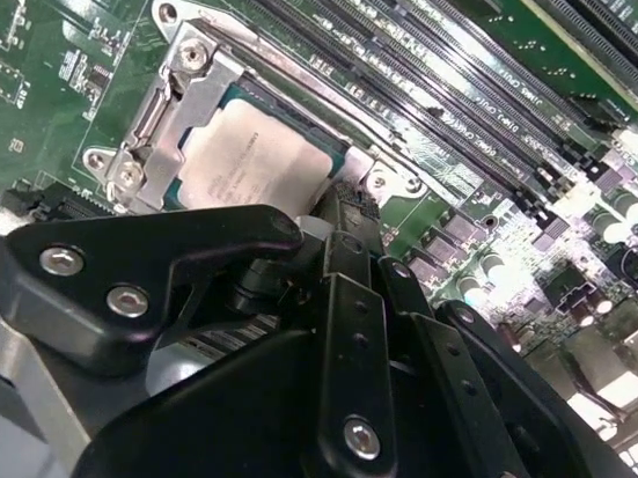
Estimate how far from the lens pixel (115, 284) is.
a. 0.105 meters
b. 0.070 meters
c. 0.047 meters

b

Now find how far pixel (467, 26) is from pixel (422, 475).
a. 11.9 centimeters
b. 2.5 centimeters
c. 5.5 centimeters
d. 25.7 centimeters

a

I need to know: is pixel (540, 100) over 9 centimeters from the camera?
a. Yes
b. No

a

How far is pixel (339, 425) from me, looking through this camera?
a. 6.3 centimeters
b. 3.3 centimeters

a

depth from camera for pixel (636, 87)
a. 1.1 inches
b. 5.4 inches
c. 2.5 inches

b

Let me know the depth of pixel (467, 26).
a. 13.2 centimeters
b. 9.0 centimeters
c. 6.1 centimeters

a

